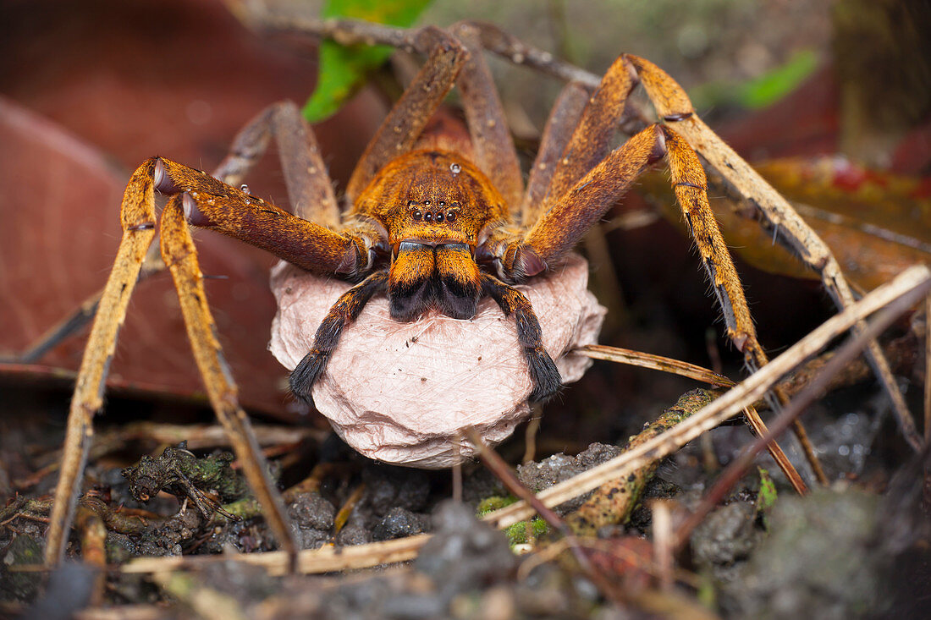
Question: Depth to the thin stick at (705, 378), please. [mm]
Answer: 53

